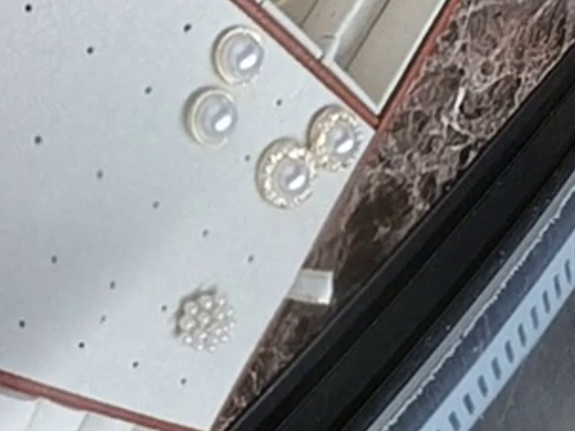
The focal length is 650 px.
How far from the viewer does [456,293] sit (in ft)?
0.833

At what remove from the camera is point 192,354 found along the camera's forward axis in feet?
0.479

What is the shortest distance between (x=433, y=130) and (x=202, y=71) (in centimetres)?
10.9

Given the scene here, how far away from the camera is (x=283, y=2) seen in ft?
0.517

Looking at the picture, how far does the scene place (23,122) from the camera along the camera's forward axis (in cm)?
10.9

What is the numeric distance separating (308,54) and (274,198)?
34mm

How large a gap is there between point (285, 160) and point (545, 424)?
0.299 metres

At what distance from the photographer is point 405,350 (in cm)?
24.2

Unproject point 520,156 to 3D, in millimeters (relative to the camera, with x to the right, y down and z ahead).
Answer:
(96, -25, 256)

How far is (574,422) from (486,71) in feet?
0.921

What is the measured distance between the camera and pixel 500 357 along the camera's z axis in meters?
0.287

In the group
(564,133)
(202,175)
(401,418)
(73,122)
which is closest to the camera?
(73,122)

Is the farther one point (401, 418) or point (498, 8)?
point (401, 418)

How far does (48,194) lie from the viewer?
11.5cm

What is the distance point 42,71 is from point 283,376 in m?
0.130

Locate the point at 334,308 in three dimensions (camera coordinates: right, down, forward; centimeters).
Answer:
(1.5, 3.0, 20.8)

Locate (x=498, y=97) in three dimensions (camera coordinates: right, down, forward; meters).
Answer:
(0.079, -0.045, 0.234)

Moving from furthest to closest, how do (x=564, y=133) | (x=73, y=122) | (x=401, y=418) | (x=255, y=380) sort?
1. (x=564, y=133)
2. (x=401, y=418)
3. (x=255, y=380)
4. (x=73, y=122)

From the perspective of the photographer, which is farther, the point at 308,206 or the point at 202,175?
the point at 308,206

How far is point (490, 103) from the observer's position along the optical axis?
0.762 ft

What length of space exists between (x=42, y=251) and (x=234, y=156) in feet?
0.149

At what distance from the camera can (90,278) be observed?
125mm
